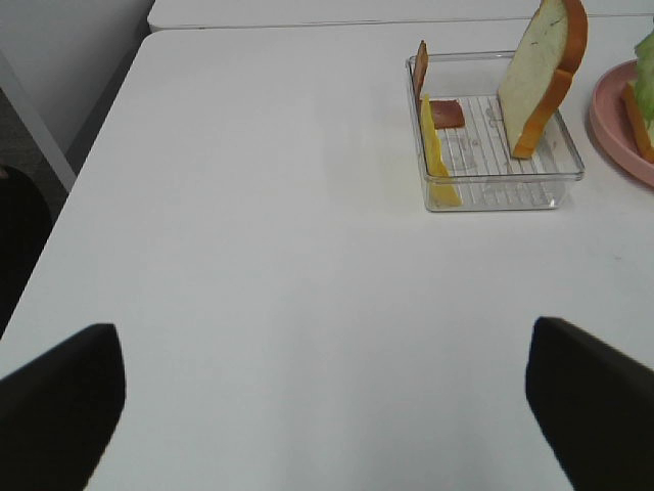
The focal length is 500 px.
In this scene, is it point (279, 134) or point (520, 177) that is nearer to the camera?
point (520, 177)

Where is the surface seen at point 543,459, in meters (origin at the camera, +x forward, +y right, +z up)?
(0.323, 0.138, -0.150)

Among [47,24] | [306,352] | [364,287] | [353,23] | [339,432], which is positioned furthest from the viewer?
[353,23]

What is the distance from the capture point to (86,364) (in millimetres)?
102

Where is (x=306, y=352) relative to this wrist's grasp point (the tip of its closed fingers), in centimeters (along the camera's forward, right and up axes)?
(25.7, -1.4, -6.5)

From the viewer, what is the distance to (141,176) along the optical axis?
51.0 cm

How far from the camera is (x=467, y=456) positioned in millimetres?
326

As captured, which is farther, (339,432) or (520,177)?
(520,177)

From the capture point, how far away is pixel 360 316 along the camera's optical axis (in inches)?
15.59

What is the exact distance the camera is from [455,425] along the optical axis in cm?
33.9

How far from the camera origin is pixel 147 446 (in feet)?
1.110

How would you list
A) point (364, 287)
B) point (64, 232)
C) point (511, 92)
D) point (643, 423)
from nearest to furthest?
point (643, 423) → point (364, 287) → point (64, 232) → point (511, 92)

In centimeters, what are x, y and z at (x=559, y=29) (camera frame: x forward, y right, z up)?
(43.7, 20.1, 16.6)

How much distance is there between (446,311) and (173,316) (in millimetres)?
216

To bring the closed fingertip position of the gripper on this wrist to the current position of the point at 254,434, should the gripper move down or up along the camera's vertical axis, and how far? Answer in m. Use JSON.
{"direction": "down", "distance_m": 0.110}

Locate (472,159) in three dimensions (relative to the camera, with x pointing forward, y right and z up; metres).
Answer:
(0.511, 0.149, 0.065)

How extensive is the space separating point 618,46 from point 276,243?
49.9cm

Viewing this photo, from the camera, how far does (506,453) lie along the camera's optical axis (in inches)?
12.84

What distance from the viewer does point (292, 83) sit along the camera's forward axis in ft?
1.984

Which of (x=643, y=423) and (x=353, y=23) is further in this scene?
(x=353, y=23)

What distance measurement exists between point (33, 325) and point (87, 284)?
4.9 cm

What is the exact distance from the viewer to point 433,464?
0.323 metres

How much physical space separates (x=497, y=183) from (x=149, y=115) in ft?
1.258

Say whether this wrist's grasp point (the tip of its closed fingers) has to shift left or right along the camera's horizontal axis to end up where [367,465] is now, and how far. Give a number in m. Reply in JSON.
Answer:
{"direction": "right", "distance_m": 0.027}

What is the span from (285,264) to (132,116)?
0.919 ft

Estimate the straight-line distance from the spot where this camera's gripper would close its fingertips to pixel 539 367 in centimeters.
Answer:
4.9

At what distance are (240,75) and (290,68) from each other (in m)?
0.062
